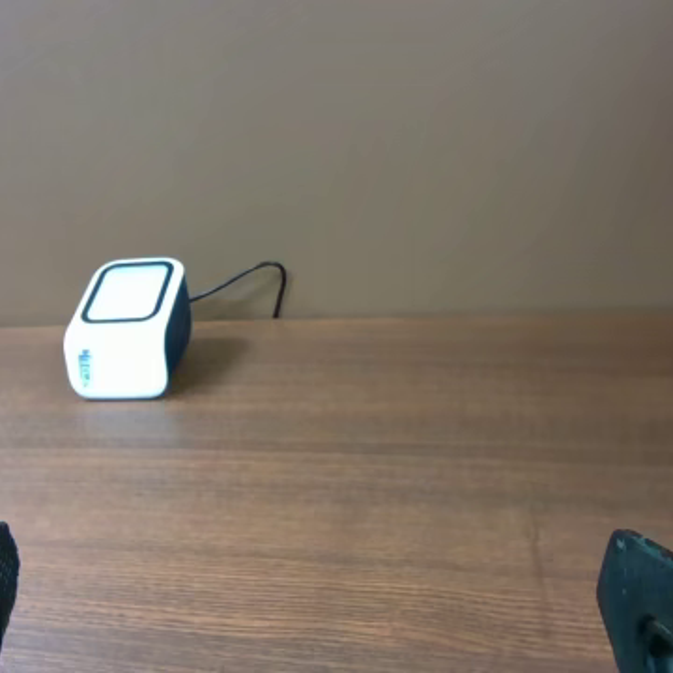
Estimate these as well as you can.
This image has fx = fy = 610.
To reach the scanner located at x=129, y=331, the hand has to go left.
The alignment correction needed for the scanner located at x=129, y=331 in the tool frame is 15.1 cm to the left and 13.6 cm down.
